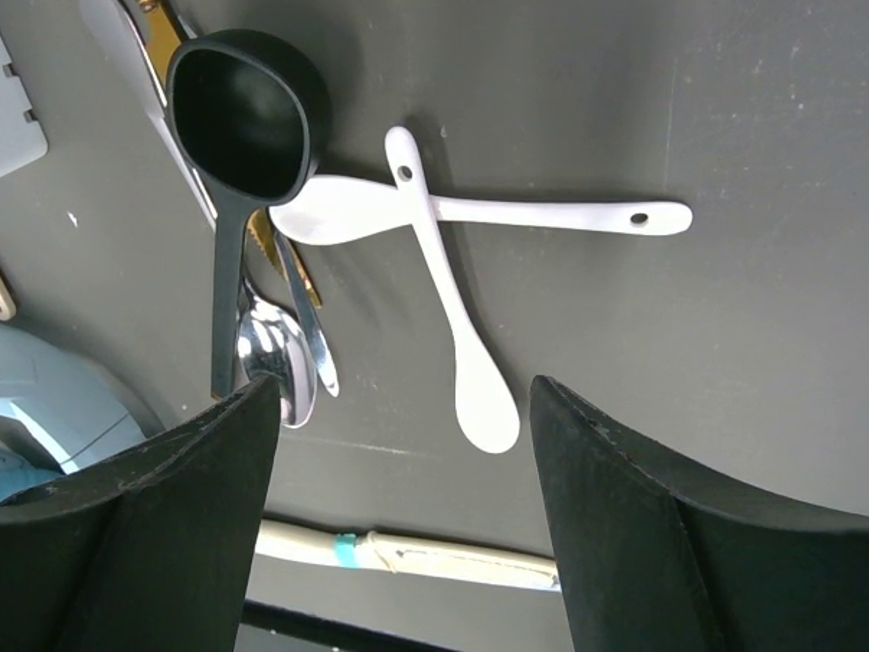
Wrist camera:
is the white divided caddy at (0, 139) more right than the gripper fingers
(Y/N)
Answer: N
Relative to the gripper, how far over to the left or right is the white spoon at (486, 410)? Use a full sentence.
Answer: In the left-right direction, the white spoon at (486, 410) is displaced from the claw by 3.0 centimeters right.
Estimate the distance from the camera to the white spoon at (486, 410). Answer in a sentence.
Answer: The distance from the camera to the white spoon at (486, 410) comes out to 21.6 centimeters.
How far past the fingertips, in the pointing direction, is the white divided caddy at (0, 139)? Use a full sentence.
Answer: The along-axis distance from the fingertips to the white divided caddy at (0, 139) works out to 9.3 centimeters.
